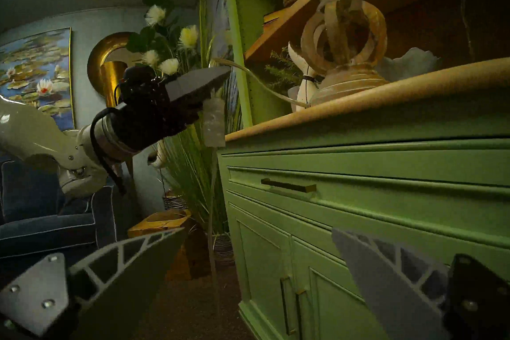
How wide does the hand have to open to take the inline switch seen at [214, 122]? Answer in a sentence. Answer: To grasp the inline switch seen at [214, 122], the gripper must open about 2.8 centimetres.
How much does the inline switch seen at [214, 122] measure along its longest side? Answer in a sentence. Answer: A ruler laid along the inline switch seen at [214, 122] would read about 7.1 centimetres.
